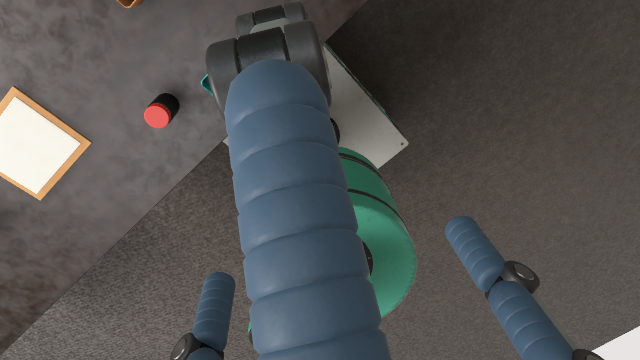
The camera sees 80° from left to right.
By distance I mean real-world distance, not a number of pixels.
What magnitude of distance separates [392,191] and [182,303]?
4.357 ft

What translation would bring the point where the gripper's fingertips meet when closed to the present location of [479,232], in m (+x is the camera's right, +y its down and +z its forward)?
(0.072, 0.016, 0.000)

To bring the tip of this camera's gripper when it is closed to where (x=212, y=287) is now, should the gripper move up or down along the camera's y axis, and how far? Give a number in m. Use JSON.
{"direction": "down", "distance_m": 0.044}

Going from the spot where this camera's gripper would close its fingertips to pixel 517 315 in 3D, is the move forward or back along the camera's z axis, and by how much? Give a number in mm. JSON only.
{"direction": "back", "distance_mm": 38}

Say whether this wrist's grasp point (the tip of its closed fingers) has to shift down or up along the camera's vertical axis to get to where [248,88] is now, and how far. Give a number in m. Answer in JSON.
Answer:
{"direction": "up", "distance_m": 0.020}

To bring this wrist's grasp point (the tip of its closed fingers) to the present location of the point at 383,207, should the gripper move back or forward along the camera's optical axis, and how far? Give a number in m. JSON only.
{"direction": "forward", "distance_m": 0.543}

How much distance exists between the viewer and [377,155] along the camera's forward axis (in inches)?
56.01

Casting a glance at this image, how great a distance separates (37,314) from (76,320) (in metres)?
1.247

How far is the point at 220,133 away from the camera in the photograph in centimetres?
88.0

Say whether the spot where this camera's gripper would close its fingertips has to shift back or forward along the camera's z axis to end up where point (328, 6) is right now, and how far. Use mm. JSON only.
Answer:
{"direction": "forward", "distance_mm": 589}

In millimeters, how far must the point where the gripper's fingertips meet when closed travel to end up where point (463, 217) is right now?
69

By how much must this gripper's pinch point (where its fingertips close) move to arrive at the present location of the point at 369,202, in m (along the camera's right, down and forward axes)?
(0.090, 0.034, 0.529)

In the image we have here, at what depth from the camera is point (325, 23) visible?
78.0 cm

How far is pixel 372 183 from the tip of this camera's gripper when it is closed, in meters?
0.626

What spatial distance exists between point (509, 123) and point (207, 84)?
1.454 metres

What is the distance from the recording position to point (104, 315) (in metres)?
2.151

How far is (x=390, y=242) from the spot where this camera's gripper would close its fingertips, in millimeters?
575

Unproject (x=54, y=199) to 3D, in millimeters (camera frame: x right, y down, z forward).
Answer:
(-648, 48, 931)

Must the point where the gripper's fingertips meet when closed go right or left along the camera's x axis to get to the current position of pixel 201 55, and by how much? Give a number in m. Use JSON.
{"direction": "left", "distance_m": 0.248}

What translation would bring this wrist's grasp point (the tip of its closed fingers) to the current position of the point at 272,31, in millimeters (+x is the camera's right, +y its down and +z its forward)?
(-9, -31, -116)
